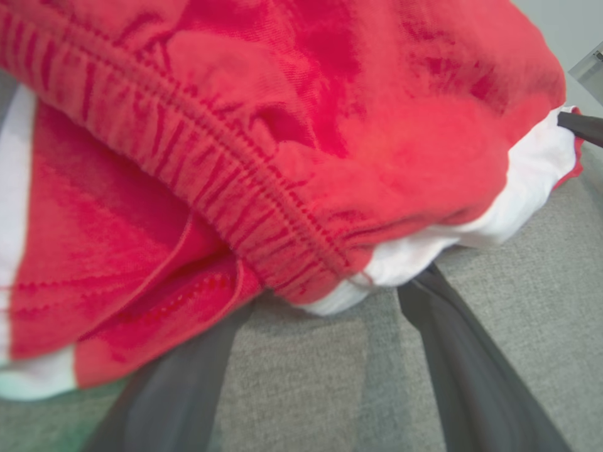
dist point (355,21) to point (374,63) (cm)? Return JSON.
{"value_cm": 1.3}
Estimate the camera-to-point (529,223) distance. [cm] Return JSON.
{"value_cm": 14.7}
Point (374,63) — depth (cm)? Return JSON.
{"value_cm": 9.0}
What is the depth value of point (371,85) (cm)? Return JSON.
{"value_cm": 9.1}
